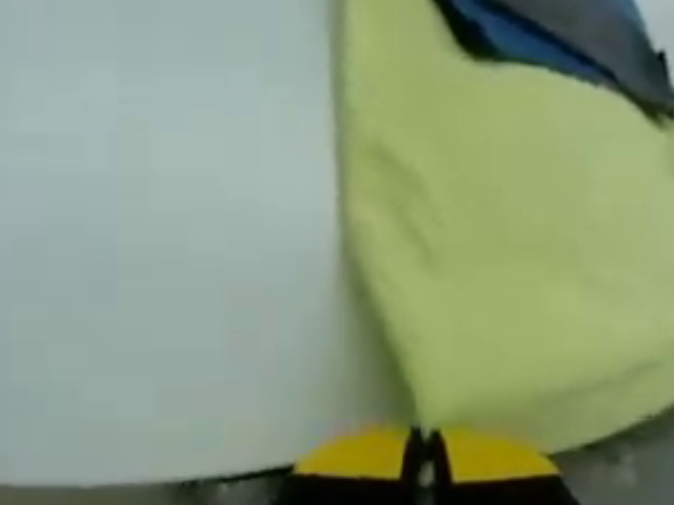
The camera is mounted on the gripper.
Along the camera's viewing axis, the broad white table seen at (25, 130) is 0.11 m out.
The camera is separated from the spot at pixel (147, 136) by 0.13 m.
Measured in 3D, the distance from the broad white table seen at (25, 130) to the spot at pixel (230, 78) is 0.07 m.
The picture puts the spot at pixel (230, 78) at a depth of 0.15 m.
